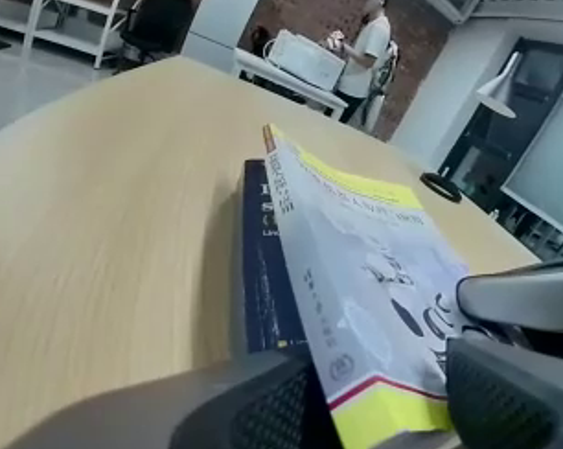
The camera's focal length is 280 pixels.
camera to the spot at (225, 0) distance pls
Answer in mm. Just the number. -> 2484
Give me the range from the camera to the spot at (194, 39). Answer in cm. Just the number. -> 268.8
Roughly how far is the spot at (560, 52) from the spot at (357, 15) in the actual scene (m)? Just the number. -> 2.591
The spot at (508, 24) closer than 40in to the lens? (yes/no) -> no
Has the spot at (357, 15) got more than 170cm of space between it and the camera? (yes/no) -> yes
